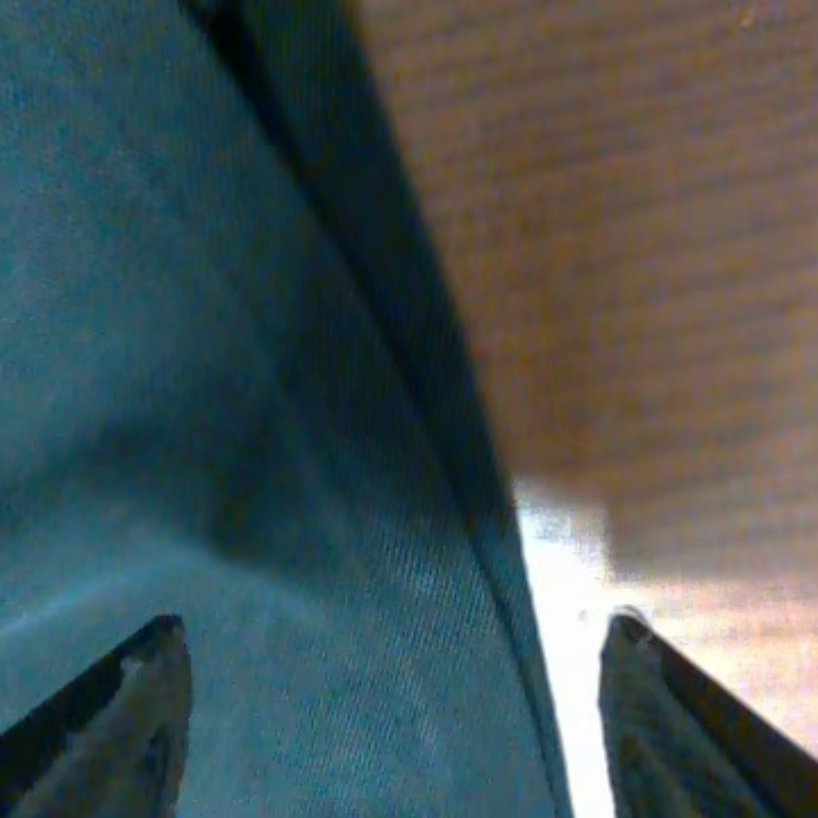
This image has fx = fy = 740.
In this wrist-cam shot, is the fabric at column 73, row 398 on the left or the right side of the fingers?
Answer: left
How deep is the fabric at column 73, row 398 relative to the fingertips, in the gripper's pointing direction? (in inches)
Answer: 1.1
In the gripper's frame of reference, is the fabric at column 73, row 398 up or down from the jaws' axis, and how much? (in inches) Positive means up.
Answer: 1.1
